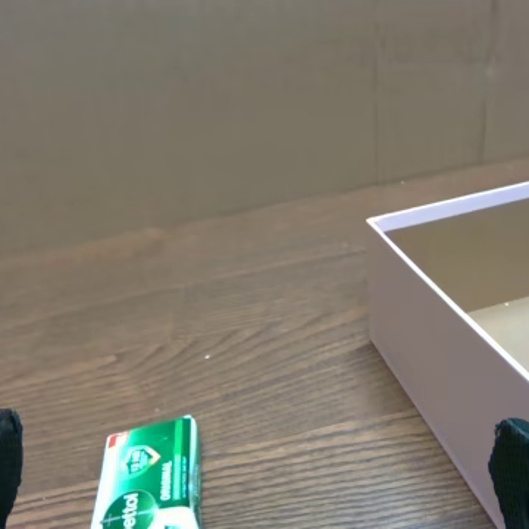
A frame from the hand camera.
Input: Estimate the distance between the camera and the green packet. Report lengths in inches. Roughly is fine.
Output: around 10 in
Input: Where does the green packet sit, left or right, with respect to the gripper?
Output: left
